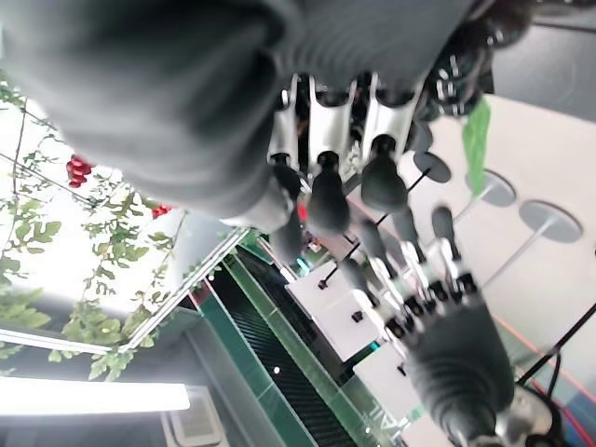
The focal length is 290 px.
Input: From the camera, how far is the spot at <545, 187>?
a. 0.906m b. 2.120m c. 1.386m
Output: c.
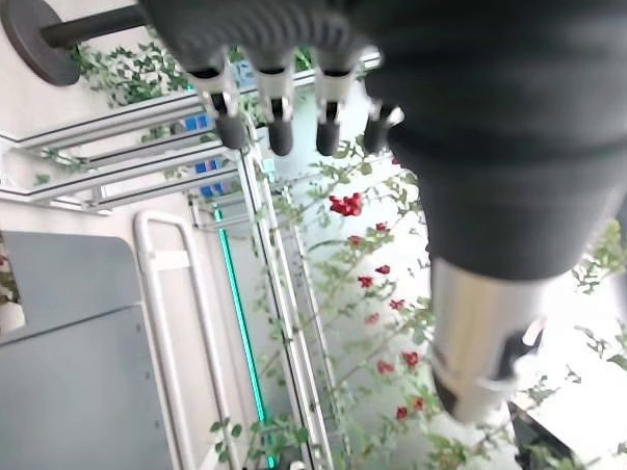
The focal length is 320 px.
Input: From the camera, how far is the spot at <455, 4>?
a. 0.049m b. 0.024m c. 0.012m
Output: a.
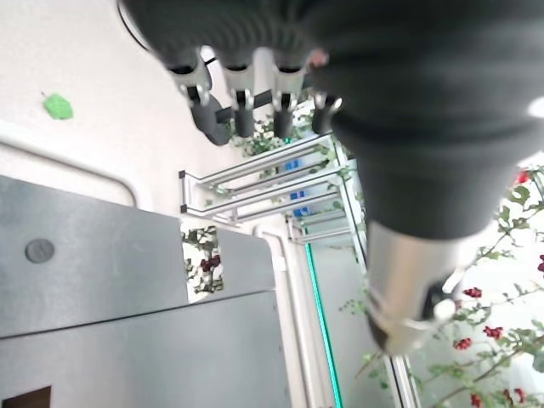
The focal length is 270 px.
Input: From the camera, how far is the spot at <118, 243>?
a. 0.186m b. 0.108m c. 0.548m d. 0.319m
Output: d.
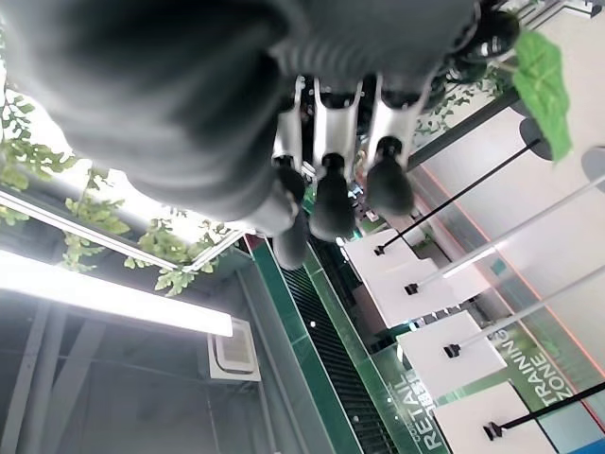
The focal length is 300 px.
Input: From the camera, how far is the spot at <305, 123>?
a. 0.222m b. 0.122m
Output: b.
